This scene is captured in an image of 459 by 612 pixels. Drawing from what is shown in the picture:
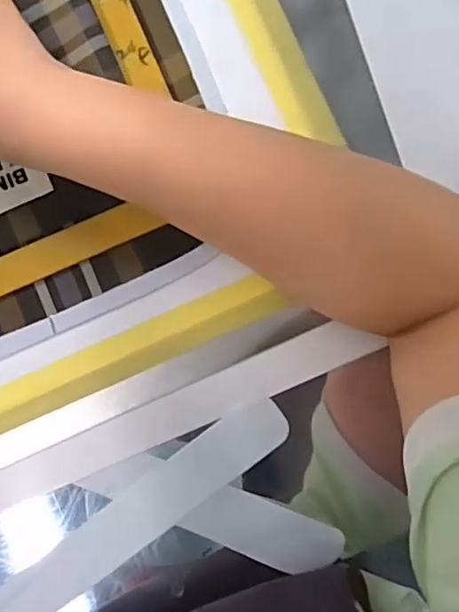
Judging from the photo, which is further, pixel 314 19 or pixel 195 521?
pixel 314 19

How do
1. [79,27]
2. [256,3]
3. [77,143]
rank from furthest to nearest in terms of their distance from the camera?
[256,3]
[79,27]
[77,143]

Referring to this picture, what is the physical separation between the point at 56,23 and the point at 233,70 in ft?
0.325

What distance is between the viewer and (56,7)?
0.293 metres

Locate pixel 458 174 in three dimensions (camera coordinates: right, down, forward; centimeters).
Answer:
(12.5, -7.2, 34.2)

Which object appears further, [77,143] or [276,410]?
[276,410]

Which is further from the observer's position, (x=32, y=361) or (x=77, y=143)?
(x=32, y=361)

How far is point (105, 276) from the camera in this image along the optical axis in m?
0.306

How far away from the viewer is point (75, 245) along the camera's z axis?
304mm

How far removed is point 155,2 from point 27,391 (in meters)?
0.228

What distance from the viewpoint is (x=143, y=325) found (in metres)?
0.309

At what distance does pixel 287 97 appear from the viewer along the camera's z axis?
1.075 feet

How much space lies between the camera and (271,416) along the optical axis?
1.022 ft

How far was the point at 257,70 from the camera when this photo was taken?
12.82 inches

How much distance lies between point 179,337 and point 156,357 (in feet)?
0.057

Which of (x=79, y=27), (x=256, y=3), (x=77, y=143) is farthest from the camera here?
(x=256, y=3)

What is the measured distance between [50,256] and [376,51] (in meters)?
0.212

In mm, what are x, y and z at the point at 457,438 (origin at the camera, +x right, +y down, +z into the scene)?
(91, 55, 243)

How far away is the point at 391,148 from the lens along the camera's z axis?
13.07 inches

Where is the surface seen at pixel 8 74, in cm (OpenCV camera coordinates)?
(-9.8, -10.1, 24.0)

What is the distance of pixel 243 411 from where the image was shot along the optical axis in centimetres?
30.9

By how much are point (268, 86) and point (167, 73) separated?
5.7 cm

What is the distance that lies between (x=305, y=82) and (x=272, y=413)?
184 mm
